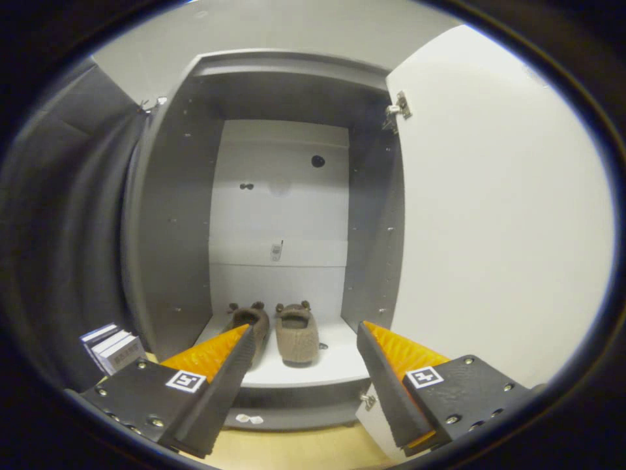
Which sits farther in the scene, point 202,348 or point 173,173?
point 173,173

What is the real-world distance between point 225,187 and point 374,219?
359mm

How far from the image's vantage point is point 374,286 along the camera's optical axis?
1.211ft

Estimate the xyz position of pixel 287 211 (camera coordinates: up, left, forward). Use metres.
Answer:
(0.067, 0.061, 0.517)

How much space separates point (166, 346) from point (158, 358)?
0.03m

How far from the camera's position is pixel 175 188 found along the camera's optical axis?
0.27 metres

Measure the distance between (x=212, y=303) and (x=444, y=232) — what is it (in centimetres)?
51.7

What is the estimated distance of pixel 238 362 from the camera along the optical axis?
0.09 m

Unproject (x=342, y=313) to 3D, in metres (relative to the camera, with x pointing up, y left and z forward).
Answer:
(-0.232, -0.079, 0.521)

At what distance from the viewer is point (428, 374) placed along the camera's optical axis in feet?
0.20

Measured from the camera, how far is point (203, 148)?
36.2 centimetres

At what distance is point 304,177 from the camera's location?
528 mm

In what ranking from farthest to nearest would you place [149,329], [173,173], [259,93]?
1. [259,93]
2. [173,173]
3. [149,329]

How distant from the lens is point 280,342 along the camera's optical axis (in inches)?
11.96

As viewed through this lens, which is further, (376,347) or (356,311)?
(356,311)

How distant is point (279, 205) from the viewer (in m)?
0.51

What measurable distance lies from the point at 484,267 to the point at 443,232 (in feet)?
0.23

